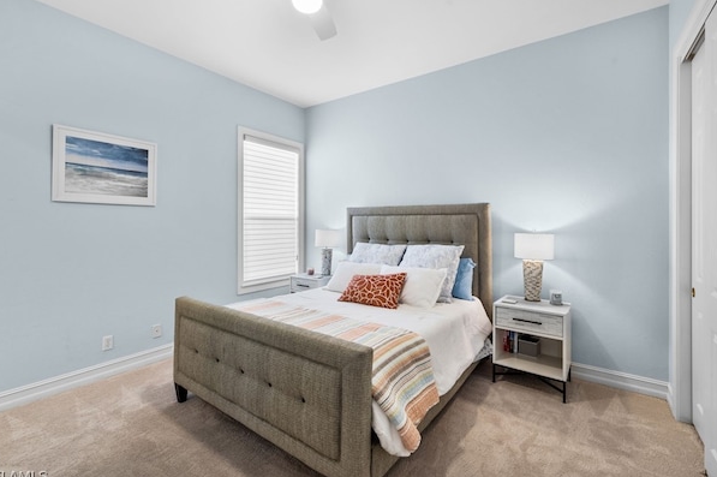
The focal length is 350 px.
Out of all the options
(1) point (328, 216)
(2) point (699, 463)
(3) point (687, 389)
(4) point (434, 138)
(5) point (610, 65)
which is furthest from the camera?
(1) point (328, 216)

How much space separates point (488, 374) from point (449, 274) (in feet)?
2.94

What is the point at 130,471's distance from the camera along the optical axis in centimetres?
177

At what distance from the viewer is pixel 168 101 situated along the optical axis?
3.19 m

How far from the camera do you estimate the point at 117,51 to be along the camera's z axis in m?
2.82

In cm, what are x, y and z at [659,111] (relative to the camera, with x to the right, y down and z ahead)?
(217, -92, 256)

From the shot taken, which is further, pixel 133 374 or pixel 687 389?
pixel 133 374

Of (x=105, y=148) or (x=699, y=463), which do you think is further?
(x=105, y=148)

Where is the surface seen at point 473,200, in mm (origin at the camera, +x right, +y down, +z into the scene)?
(1103, -369, 3370)

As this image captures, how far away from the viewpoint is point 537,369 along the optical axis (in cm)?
268

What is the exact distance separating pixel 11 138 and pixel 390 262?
9.91ft

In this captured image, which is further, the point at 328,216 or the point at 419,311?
the point at 328,216

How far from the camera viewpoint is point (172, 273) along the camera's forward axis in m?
3.26

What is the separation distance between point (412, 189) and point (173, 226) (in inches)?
95.3

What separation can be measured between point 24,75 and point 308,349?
9.11 feet

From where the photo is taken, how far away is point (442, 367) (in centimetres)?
221

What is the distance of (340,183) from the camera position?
4.34m

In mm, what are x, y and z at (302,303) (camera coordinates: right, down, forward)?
(-455, 519, 2778)

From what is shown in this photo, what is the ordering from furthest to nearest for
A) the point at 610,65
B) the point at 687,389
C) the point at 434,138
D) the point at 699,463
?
the point at 434,138 > the point at 610,65 > the point at 687,389 > the point at 699,463

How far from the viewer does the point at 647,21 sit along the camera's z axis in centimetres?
259

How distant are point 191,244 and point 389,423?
8.79 ft

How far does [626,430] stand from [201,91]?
14.2ft

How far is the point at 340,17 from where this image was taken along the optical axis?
8.58 feet
